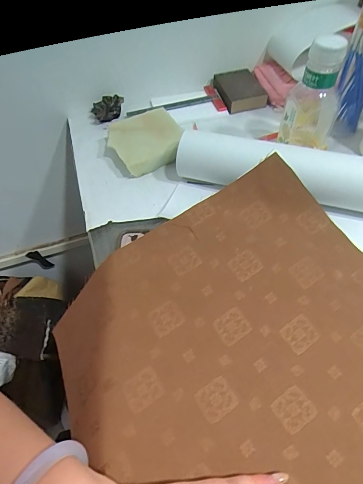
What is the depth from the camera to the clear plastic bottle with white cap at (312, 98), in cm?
43.9
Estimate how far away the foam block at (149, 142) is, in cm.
50.1
